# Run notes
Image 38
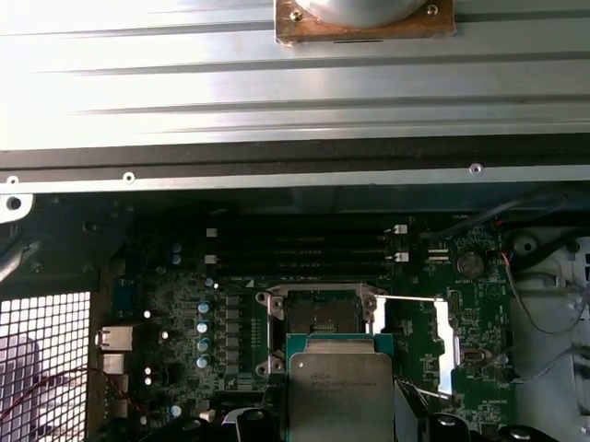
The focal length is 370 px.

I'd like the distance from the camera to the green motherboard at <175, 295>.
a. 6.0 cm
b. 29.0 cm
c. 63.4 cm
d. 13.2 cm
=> b
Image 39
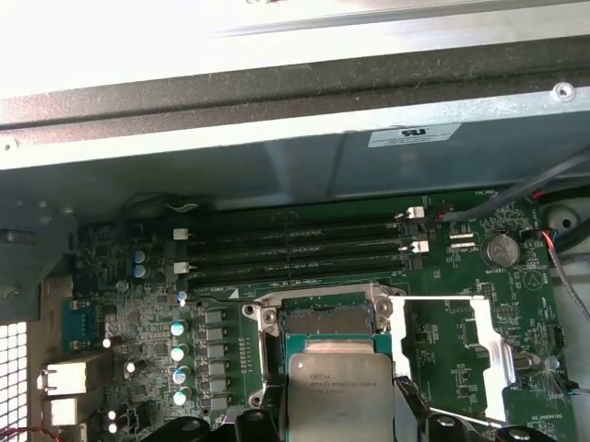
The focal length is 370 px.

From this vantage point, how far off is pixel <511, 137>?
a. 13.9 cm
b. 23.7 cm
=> a
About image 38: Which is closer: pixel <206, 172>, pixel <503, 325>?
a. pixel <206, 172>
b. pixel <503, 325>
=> a
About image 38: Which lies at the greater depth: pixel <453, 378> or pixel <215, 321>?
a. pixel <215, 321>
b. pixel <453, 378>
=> a
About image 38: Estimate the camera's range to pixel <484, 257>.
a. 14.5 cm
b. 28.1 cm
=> b
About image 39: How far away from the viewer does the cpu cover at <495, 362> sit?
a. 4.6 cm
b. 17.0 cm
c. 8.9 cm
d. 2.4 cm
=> b
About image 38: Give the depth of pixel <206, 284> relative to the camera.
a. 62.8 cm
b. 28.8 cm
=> b
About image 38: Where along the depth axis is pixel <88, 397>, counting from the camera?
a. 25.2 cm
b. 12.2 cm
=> a
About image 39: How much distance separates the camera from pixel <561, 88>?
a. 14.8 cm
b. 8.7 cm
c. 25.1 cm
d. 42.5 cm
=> b
